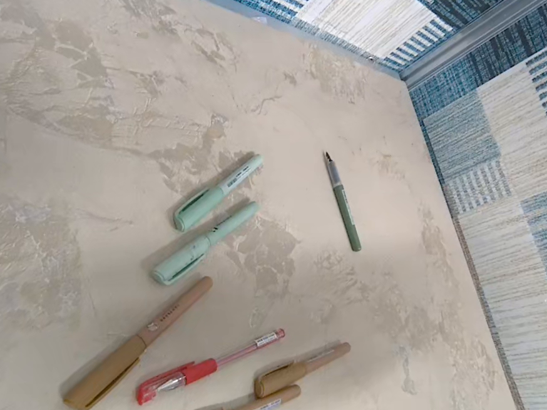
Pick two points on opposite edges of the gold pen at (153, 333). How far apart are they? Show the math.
True size ≈ 13.3 cm
Opposite edges: (71, 406), (212, 282)
Size in the image = √((212 - 71)² + (406 - 282)²) = 188 px
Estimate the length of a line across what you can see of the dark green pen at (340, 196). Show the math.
True size ≈ 12.3 cm
Opposite edges: (327, 153), (357, 251)
Size in the image = √((357 - 327)² + (251 - 153)²) = 102 px
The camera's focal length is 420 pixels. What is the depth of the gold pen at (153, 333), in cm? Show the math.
Distance from the camera = focal length × true size / size in the image = 420 × 13.3 / 188 = 29.7 cm
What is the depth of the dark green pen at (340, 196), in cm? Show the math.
Distance from the camera = focal length × true size / size in the image = 420 × 12.3 / 102 = 50.6 cm
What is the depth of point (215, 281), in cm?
36.3
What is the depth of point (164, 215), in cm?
34.8
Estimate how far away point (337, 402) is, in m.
0.422
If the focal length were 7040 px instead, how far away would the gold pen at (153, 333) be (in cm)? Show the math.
Distance from the camera = focal length × true size / size in the image = 7040 × 13.3 / 188 = 498.0 cm
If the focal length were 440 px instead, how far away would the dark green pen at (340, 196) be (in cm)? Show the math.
Distance from the camera = focal length × true size / size in the image = 440 × 12.3 / 102 = 53.1 cm
